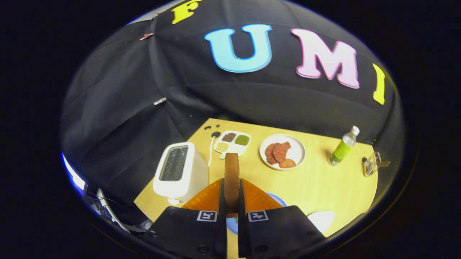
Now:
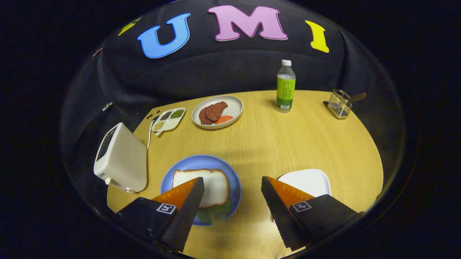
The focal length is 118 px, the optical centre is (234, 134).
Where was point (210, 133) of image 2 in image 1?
[273, 172]
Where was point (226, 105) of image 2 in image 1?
[290, 147]
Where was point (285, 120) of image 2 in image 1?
[331, 173]
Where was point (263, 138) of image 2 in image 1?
[312, 187]
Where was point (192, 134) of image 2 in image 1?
[257, 168]
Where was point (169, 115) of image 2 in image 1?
[233, 138]
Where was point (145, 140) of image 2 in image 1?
[205, 156]
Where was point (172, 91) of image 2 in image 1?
[236, 109]
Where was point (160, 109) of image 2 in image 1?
[220, 124]
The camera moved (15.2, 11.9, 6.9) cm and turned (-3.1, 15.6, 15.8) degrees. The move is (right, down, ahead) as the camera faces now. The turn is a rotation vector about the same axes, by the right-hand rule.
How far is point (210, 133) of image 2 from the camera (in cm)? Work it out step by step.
In image 1: (273, 172)
Lens distortion: too large to triangulate
Depth by eye: about 38.7 cm
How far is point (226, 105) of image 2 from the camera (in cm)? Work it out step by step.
In image 1: (290, 147)
Lens distortion: too large to triangulate
Depth by eye: about 47.4 cm
